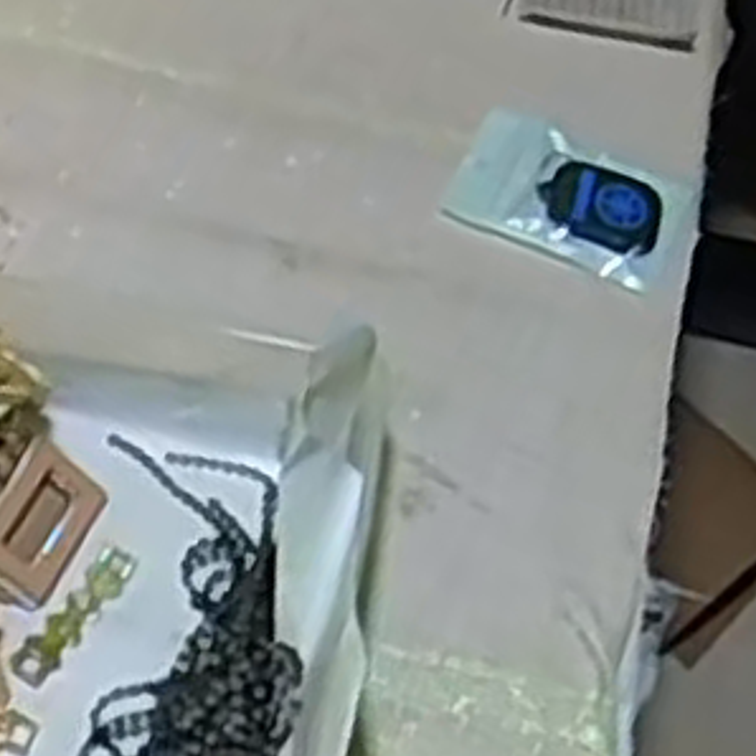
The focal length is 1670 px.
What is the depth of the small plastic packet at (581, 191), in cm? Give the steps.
Opposite edges: (462, 159), (674, 241)
Real size ≈ 10.0 cm
Size in pixels = sqrt((674 - 462)^2 + (241 - 159)^2) = 227 px
Depth = focal length * real size / size in pixels = 1670 * 10.0 / 227 = 73.6 cm
